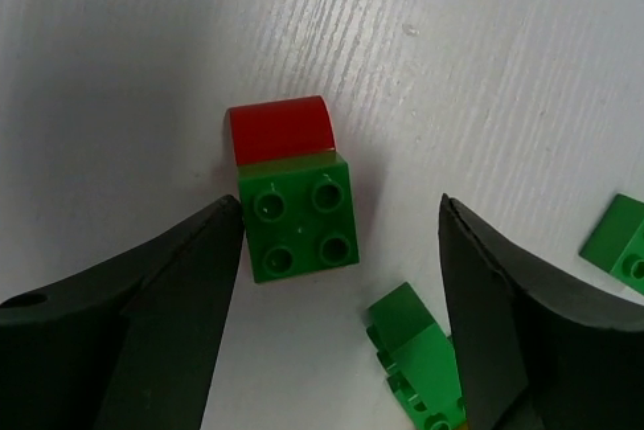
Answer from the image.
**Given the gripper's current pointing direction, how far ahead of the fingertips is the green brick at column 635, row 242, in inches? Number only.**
0.7

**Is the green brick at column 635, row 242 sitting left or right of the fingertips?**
right

